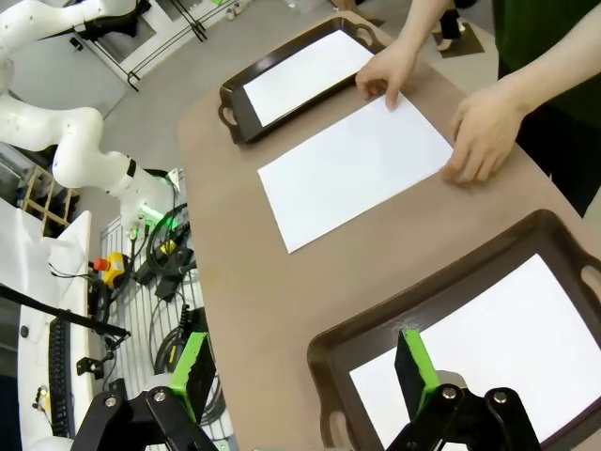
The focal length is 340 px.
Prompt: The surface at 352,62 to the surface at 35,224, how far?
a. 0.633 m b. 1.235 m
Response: b

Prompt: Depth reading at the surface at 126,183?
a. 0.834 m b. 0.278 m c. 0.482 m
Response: a

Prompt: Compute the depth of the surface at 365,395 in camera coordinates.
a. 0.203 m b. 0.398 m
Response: b

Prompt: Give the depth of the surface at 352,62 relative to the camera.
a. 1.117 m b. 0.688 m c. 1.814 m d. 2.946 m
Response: b

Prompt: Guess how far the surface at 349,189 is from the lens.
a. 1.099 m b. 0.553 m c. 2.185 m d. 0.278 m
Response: b

